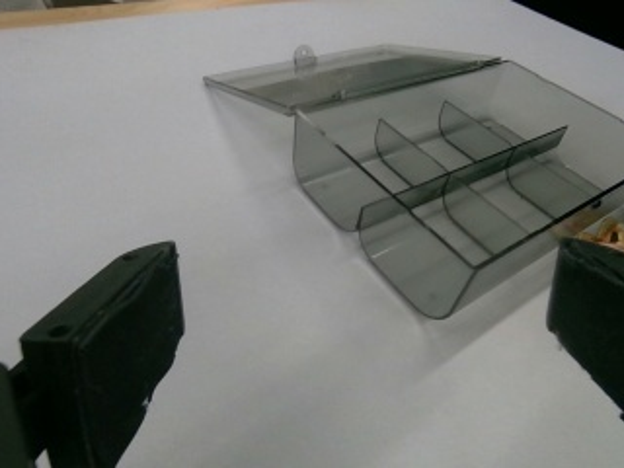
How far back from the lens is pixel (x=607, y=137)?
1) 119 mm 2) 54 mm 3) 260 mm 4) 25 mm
3
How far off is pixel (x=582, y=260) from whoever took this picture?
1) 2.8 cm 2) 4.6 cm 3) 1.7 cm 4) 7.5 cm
4
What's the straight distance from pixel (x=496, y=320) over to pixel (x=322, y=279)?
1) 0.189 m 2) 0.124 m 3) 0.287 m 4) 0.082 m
4
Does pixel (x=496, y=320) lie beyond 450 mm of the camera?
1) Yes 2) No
2
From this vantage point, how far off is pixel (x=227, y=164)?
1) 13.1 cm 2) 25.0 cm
2
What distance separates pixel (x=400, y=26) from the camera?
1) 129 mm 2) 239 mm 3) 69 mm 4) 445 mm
4
